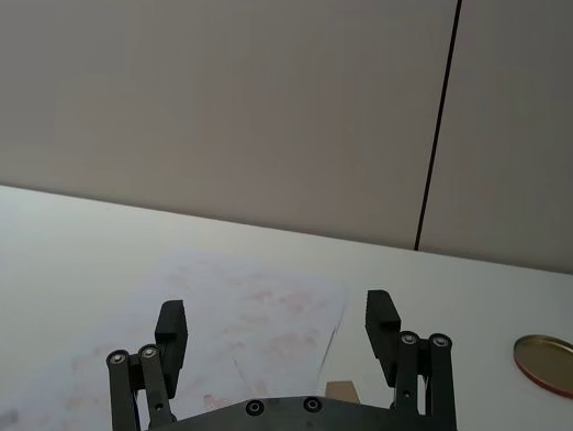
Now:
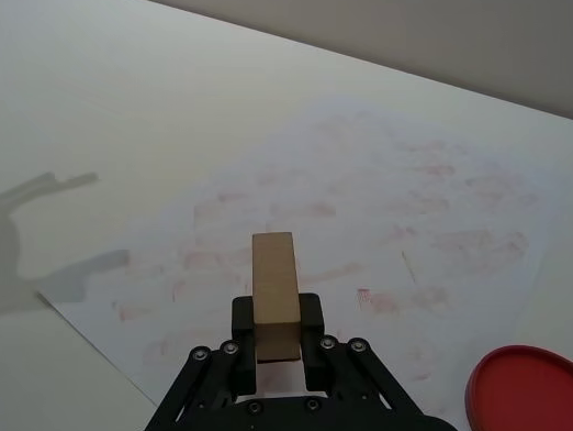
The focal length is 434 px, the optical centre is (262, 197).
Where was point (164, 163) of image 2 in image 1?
[44, 330]
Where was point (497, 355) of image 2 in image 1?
hidden
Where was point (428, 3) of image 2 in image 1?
[239, 176]
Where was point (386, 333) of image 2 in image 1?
hidden
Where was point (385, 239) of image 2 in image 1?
[223, 354]
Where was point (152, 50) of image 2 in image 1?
[26, 233]
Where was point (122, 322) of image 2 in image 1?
out of view
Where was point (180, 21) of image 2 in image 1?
[51, 204]
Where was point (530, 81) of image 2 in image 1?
[317, 219]
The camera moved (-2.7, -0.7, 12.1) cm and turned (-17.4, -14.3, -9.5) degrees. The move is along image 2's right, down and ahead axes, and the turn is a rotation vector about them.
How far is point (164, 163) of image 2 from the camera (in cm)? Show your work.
Same point in image 1: (44, 330)
Lens distortion: small
Without the rotation = (44, 330) rotated by (17.4, 14.3, 9.5) degrees = (166, 164)
Parallax in x = 166 - 164 = 2 px, too small to triangulate
Depth by eye ≈ 32.7 cm
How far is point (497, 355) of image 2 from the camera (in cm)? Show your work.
Same point in image 1: hidden, so can't triangulate
Depth by eye ≈ 21.1 cm
